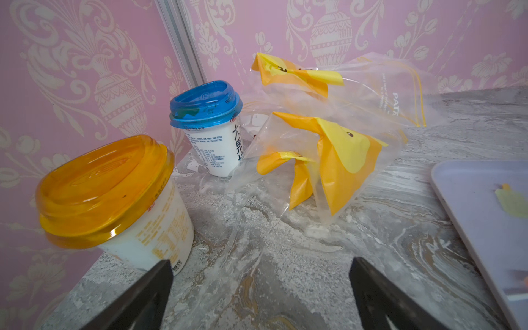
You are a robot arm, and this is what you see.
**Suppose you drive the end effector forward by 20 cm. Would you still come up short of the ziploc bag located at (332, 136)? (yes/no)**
No.

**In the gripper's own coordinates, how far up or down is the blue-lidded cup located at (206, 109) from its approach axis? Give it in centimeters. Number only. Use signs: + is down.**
-4.2

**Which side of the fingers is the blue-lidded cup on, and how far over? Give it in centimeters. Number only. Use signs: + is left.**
6.5

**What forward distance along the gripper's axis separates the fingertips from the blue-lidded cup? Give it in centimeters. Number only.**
15.7

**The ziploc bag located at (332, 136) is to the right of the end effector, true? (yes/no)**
Yes.

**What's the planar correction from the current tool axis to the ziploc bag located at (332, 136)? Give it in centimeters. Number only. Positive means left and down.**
[-6.2, -3.4]

